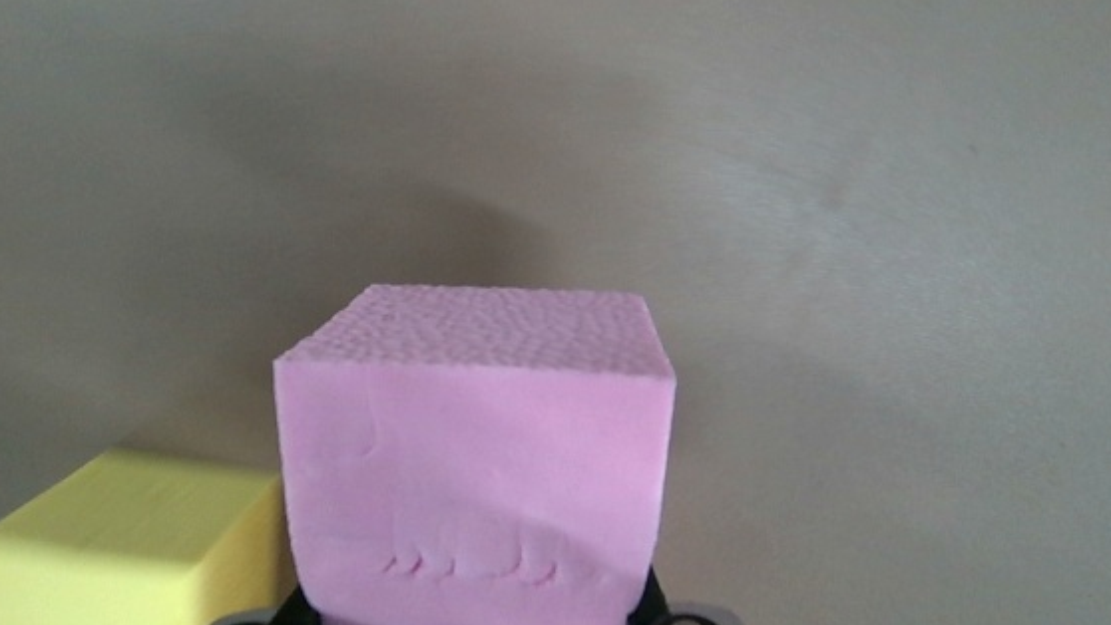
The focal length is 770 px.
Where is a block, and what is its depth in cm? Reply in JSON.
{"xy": [476, 432], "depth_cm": 11.3}
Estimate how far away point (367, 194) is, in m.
0.239
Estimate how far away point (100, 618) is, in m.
0.208
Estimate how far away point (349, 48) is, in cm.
23.1
